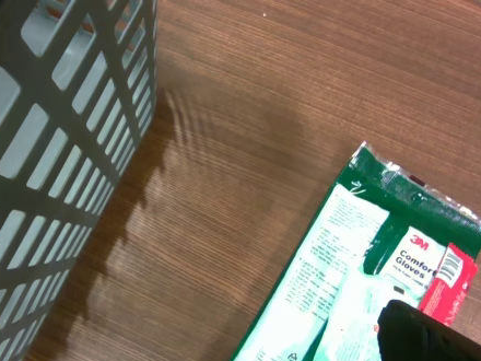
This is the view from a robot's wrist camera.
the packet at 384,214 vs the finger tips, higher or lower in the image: Higher.
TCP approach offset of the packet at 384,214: 209 mm.
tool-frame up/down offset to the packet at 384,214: Down 82 mm.
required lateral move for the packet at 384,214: Right.
